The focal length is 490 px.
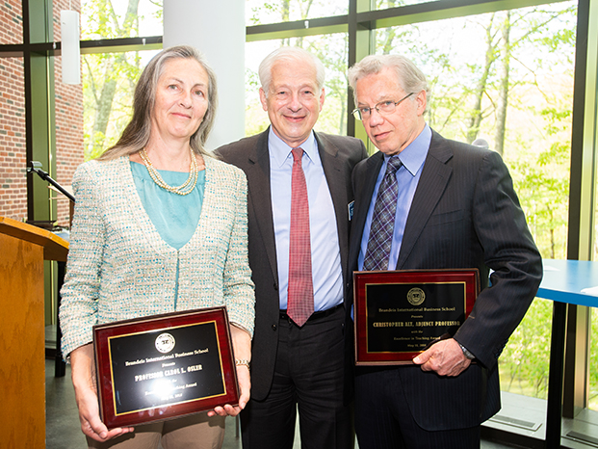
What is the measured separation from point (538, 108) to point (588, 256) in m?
1.11

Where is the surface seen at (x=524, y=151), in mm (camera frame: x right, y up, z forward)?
(1677, 541, 3610)

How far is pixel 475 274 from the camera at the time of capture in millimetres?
1526

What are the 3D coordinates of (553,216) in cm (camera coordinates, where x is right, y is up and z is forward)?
(185, 6, 353)

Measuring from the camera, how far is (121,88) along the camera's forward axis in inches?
216

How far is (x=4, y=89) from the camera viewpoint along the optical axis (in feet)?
20.0

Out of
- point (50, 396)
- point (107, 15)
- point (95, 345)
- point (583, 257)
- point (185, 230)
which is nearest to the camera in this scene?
point (95, 345)

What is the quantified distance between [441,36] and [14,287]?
3.39 meters

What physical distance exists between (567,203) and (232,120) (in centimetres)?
247

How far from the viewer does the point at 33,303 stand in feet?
7.62

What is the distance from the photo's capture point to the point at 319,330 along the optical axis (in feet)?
6.45

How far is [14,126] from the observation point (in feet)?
20.5

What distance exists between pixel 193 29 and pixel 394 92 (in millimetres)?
2069

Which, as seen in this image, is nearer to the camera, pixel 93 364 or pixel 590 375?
pixel 93 364

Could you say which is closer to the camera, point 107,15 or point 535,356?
point 535,356

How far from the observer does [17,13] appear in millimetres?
5874

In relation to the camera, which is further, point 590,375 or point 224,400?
point 590,375

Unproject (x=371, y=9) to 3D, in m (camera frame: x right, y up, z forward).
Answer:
(0.59, 1.77, 3.99)

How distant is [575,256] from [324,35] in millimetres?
2736

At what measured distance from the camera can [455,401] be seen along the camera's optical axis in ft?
5.42

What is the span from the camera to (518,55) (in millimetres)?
3559

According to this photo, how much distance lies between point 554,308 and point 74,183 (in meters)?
2.22

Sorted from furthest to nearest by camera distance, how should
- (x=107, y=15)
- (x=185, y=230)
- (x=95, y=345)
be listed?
(x=107, y=15) → (x=185, y=230) → (x=95, y=345)
